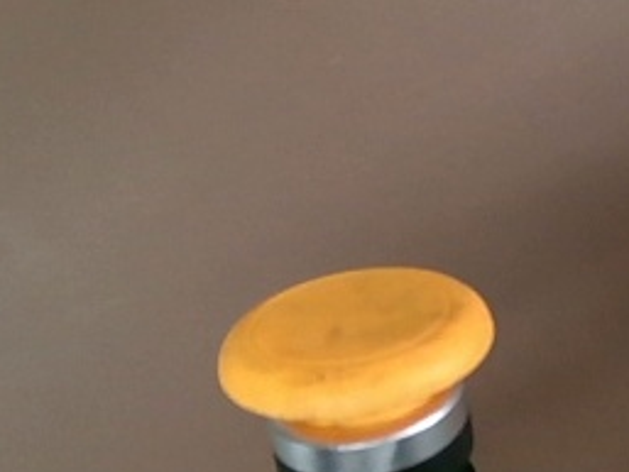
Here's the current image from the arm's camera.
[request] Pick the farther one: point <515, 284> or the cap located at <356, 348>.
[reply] Point <515, 284>.
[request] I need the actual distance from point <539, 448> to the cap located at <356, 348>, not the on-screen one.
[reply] 42.5 cm.
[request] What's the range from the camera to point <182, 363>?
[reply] 59.3 cm.
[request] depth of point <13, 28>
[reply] 56.7 cm.
